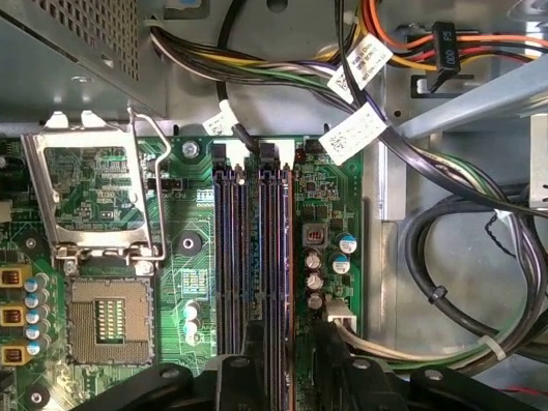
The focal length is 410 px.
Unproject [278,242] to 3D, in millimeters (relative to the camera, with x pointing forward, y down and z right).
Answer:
(178, 16, 2)

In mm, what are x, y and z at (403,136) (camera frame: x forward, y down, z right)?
(168, -28, 53)

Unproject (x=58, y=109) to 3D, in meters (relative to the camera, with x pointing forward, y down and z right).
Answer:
(0.162, -0.039, -0.087)

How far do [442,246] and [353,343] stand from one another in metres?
0.077

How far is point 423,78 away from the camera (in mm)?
189

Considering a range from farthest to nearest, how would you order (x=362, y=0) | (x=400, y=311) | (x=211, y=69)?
(x=400, y=311) > (x=211, y=69) > (x=362, y=0)

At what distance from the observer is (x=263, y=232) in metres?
0.169

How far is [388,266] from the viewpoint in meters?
0.201

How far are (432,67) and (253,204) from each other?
0.093 meters

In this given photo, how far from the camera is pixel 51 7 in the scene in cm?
9.5

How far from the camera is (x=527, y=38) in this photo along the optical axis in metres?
0.174

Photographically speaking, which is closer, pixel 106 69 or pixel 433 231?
pixel 106 69

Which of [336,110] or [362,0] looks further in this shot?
[336,110]

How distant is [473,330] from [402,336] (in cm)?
3.7

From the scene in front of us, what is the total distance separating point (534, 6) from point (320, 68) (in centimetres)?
8.7

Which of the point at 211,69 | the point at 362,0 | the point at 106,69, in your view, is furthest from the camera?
the point at 211,69

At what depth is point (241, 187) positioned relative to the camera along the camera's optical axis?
0.598ft

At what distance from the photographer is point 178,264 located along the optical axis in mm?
190

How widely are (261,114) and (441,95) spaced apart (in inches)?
3.31

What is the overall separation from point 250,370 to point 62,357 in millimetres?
129

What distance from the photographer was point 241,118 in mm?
196

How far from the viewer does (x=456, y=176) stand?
164mm

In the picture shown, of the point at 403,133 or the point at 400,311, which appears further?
the point at 400,311
